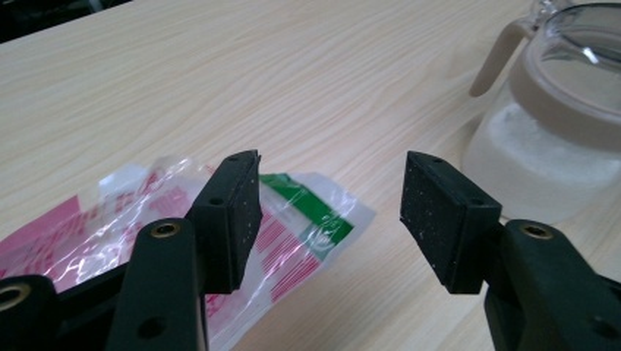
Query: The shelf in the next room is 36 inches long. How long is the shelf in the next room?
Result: 36 inches
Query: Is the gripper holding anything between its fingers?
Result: No, it's empty.
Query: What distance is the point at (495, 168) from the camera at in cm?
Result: 19.5 centimeters
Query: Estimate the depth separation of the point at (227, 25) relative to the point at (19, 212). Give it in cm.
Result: 14.0 centimeters
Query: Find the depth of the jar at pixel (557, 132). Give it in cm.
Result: 15.2 centimeters
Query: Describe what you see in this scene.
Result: Two gripper fingers are open above a table with a light wood-grain surface. A crinkled, printed plastic bag lies on the left, partly behind one finger. On the right is a clear container with a handle, holding some white contents.
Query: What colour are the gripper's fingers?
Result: Black
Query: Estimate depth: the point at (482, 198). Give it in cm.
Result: 7.8 centimeters
